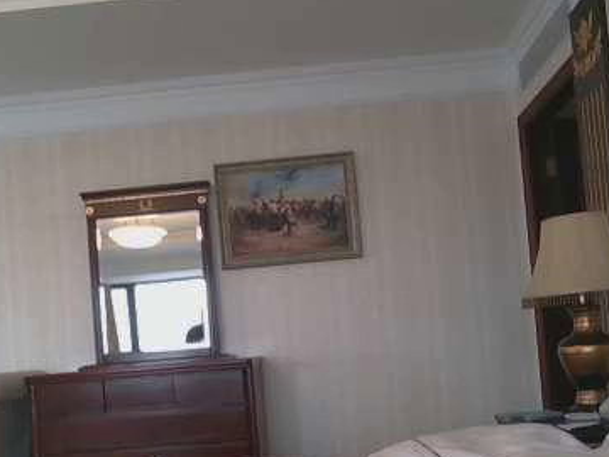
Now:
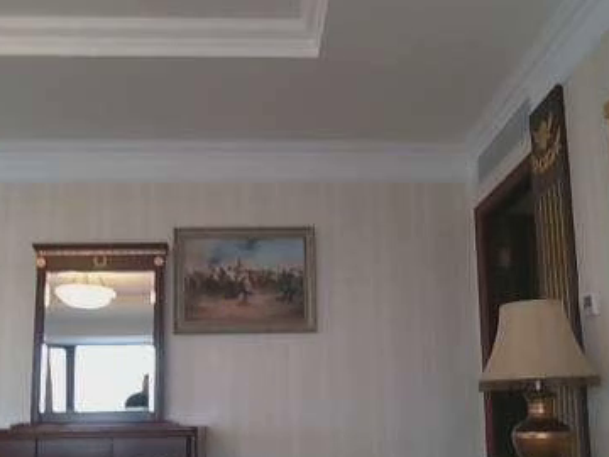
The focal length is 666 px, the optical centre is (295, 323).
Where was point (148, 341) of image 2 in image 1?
[201, 276]
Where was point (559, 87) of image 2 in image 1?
out of view
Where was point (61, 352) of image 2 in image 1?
[122, 292]
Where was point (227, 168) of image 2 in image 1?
[261, 99]
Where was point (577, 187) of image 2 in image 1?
out of view
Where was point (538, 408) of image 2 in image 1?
[583, 322]
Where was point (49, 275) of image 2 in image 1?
[99, 221]
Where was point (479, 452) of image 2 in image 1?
[532, 366]
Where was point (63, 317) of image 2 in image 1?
[120, 257]
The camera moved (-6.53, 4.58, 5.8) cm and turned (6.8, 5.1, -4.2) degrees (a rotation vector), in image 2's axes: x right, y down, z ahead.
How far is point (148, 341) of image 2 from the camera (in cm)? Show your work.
Same point in image 1: (201, 276)
Lens distortion: small
Corrected for the turn = (201, 276) rotated by (-6.8, -5.1, 4.2) degrees = (141, 346)
Parallax in x = 141 - 148 = -7 px, too small to triangulate
Depth by eye ≈ 358.8 cm
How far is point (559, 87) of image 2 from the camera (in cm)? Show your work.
Same point in image 1: out of view, so can't triangulate
Depth by eye ≈ 269.1 cm
